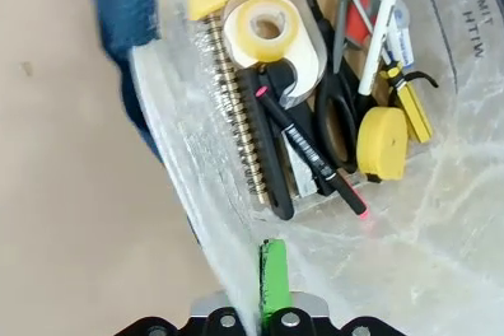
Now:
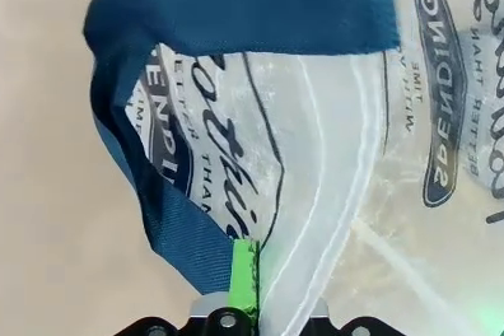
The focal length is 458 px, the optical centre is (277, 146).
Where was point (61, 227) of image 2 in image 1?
[149, 225]
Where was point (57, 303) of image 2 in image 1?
[153, 305]
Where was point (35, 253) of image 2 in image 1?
[125, 257]
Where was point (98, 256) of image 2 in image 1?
[189, 249]
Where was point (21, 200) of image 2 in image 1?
[105, 205]
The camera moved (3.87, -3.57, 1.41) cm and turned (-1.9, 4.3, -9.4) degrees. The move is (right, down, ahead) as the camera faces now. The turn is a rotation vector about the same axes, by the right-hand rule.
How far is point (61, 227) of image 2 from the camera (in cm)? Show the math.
Same point in image 1: (149, 225)
Lens distortion: too large to triangulate
Estimated depth ~ 37.0 cm
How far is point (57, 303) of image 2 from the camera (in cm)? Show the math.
Same point in image 1: (153, 305)
Lens distortion: too large to triangulate
Estimated depth ~ 38.1 cm
